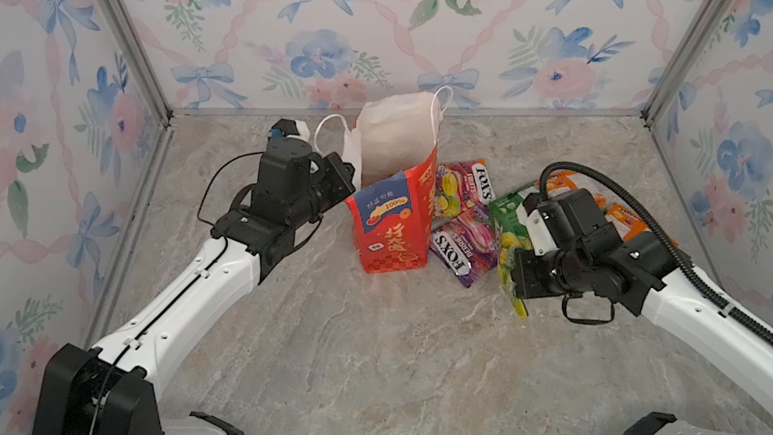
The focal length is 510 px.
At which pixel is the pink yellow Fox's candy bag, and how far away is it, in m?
(462, 188), 1.063 m
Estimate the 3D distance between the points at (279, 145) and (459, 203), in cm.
50.7
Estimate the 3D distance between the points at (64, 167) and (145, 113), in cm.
34.7
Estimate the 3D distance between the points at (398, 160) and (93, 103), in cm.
59.9
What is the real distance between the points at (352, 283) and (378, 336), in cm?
11.1
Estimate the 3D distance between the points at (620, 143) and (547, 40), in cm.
30.0
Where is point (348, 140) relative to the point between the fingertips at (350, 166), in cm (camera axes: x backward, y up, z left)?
-1.6, 4.4, 0.3
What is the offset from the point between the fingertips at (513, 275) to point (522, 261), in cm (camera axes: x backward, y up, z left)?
10.1, 4.1, 1.5
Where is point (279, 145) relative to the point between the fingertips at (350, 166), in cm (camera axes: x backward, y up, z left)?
18.9, 2.7, 7.9
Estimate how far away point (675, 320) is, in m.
0.51
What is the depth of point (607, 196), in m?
1.08
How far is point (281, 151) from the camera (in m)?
0.62
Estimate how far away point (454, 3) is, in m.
1.05
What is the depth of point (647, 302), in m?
0.54
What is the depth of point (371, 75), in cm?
119.7
